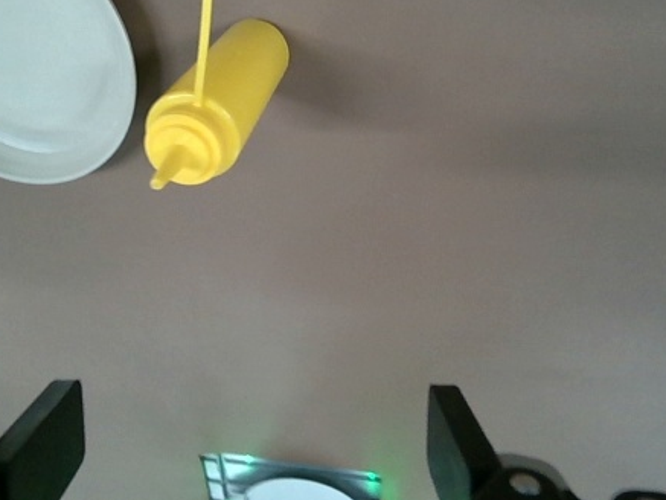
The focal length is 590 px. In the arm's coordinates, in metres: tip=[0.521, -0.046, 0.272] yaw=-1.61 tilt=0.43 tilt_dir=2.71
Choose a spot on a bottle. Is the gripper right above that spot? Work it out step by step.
Bottle: pixel (201, 121)
Where the gripper would land: (347, 75)
Offset right in the image ≈ -0.057 m
Offset up in the image ≈ 0.023 m (measured in the arm's xy plane; from this camera angle, the point appears below the landing spot)
Image right, in the arm's axes = (cos(yaw), sin(yaw)) = (cos(-1.61), sin(-1.61)) = (-0.039, -0.999)
Image up, in the arm's axes = (-sin(yaw), cos(yaw)) = (0.999, -0.039)
Move = offset right · image right + offset up · image up = -0.057 · (-0.039, -0.999) + 0.023 · (0.999, -0.039) = (0.025, 0.056) m
Goal = tip + move = (0.521, -0.046) + (0.025, 0.056) = (0.546, 0.010) m
Distance to move = √(0.025² + 0.056²) = 0.061 m
Lined up (within 0.02 m)? 0.061 ≥ 0.02, so no
